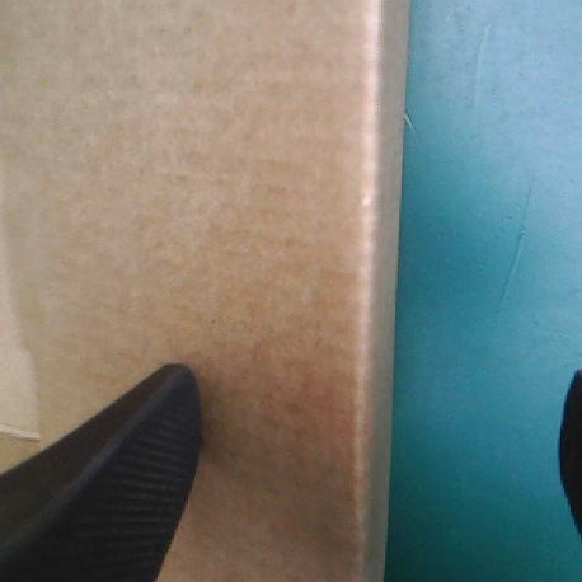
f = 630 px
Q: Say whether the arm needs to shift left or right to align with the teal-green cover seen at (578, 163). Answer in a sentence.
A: With the gripper as reference, the teal-green cover seen at (578, 163) sits to the right.
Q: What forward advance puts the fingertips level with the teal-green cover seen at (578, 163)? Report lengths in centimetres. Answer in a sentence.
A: Only counting the approach direction, the teal-green cover seen at (578, 163) is forward of the fingertip plane by 9.5 centimetres.
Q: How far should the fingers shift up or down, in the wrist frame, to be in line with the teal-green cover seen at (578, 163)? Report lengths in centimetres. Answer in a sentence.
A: According to the wrist camera, the teal-green cover seen at (578, 163) sits relative to the claw's center line at 2.7 centimetres up.
